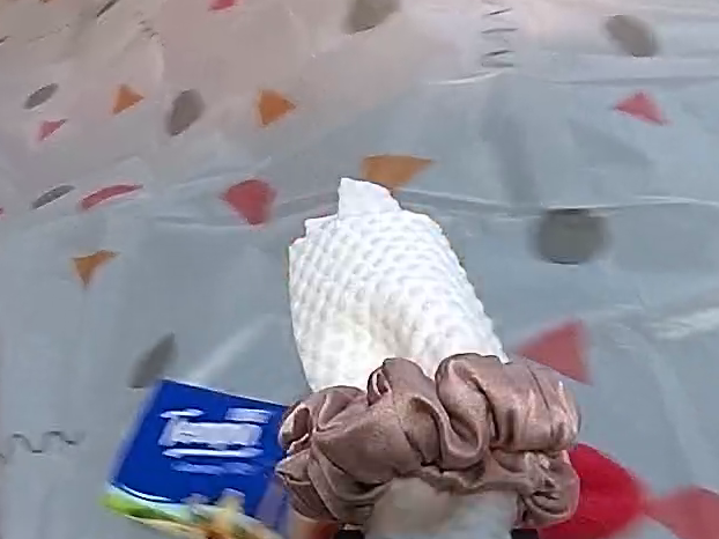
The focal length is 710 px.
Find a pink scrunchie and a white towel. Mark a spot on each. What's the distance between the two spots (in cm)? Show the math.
Pink scrunchie: at (496, 427), depth ≈ 11.2 cm
White towel: at (380, 286), depth ≈ 14.2 cm
Gap across the image ≈ 3.3 cm
Depth gap = 14.2 − 11.2 = 3.0 cm
Total distance = √(gap across the image² + depth gap²) = √(3.3² + 3.0²) = 4.5 cm
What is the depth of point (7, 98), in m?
0.507
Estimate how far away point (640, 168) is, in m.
0.288
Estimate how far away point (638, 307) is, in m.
0.253
